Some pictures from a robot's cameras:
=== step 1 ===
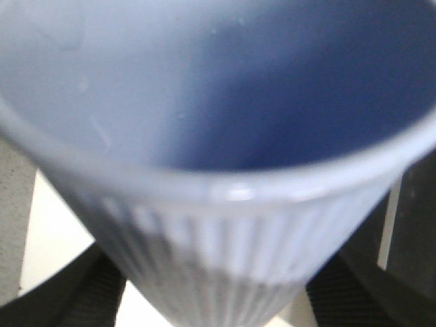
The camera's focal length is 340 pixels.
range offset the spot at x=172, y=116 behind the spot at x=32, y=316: 5.0 cm
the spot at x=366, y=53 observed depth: 8.8 cm
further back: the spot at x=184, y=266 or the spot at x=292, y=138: The spot at x=292, y=138
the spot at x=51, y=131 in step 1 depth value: 8.1 cm
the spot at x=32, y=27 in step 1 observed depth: 7.5 cm
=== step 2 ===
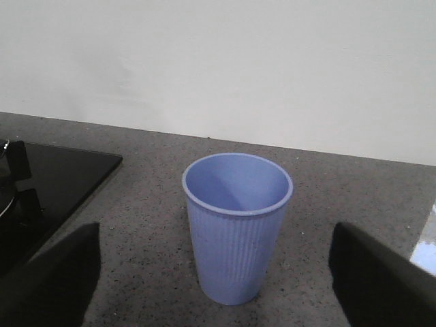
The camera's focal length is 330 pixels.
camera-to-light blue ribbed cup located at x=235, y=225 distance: 22.0 cm
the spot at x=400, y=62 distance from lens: 43.1 cm
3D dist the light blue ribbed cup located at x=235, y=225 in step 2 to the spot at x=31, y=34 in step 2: 48.8 cm
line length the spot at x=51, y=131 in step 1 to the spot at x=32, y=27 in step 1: 2.3 cm
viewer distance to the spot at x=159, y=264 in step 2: 31.2 cm
